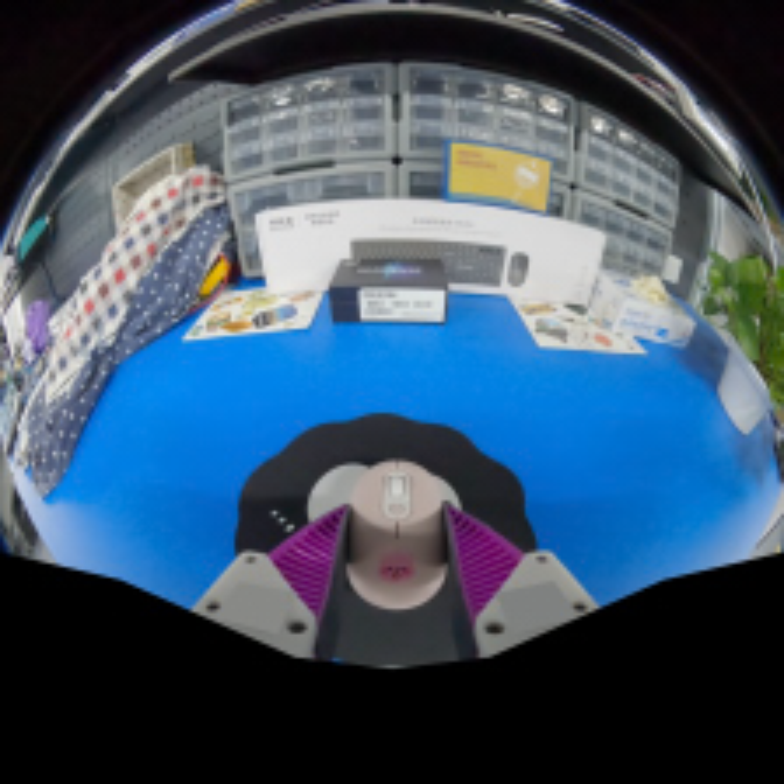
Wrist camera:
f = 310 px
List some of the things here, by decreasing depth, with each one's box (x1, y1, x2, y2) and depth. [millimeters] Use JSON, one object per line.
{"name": "illustrated paper card", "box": [186, 287, 322, 340], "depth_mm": 426}
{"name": "clear plastic drawer cabinet", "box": [228, 164, 396, 276], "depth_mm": 396}
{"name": "white keyboard box", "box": [256, 200, 606, 304], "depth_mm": 393}
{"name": "illustrated paper card", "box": [511, 301, 648, 354], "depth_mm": 385}
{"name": "clear plastic drawer cabinet", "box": [399, 161, 570, 217], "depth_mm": 382}
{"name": "small black box", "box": [329, 259, 448, 322], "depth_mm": 355}
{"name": "illustrated paper card", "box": [444, 144, 553, 214], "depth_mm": 318}
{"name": "black mouse pad", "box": [234, 413, 536, 553], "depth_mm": 209}

